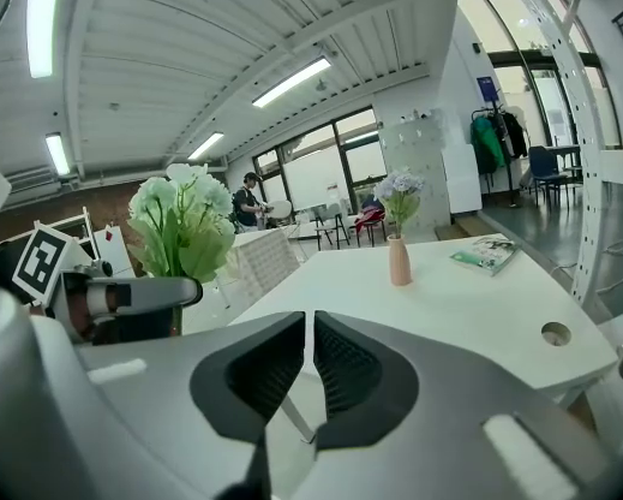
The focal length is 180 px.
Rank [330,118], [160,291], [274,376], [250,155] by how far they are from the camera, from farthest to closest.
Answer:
[250,155] > [330,118] > [160,291] > [274,376]

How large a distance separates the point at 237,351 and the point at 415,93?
157.19 inches

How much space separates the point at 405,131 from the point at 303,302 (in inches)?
122.52

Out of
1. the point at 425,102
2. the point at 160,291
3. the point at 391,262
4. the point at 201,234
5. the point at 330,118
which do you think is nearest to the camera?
the point at 160,291

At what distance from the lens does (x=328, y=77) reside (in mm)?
2232

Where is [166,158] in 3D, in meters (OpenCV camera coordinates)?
(-3.255, -1.961, 3.067)

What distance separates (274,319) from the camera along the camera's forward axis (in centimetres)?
9.9

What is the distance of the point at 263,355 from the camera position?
77 mm

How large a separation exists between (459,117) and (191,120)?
4495 millimetres

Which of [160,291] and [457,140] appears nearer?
[160,291]

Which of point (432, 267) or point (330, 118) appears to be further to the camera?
point (330, 118)

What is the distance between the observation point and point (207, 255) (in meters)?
0.186

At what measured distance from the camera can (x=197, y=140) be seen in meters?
2.984

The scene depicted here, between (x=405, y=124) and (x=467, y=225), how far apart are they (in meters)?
1.815

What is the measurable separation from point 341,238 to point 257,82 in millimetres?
2918

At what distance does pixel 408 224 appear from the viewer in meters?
2.742

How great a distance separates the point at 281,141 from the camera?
3.715 m

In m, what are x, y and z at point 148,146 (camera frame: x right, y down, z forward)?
(-3.187, -1.918, 2.435)

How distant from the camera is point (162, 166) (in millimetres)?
3191

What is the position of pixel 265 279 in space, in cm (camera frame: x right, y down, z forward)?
(-43.2, 28.5, 170.4)

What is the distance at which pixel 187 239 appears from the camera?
17.5 cm

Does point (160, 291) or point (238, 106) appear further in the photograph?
point (238, 106)

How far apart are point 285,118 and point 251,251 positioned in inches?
132.92
